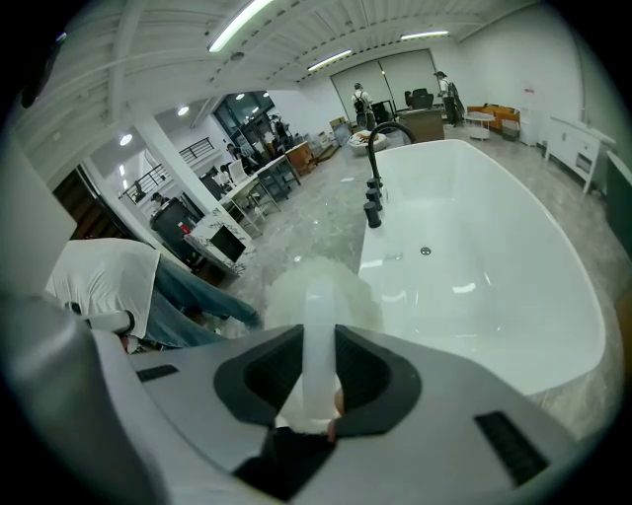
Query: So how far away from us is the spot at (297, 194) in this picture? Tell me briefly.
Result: The camera sees the spot at (297, 194) at a depth of 2.868 meters.
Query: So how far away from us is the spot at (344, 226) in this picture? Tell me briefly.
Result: The camera sees the spot at (344, 226) at a depth of 1.529 meters.
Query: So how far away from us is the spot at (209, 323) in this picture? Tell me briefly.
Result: The camera sees the spot at (209, 323) at a depth of 1.464 meters.
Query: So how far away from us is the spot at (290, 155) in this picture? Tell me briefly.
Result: The camera sees the spot at (290, 155) at a depth of 3.480 meters.
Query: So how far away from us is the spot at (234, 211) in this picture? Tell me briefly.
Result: The camera sees the spot at (234, 211) at a depth of 2.402 meters.
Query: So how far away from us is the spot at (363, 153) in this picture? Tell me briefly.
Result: The camera sees the spot at (363, 153) at a depth of 2.846 meters.
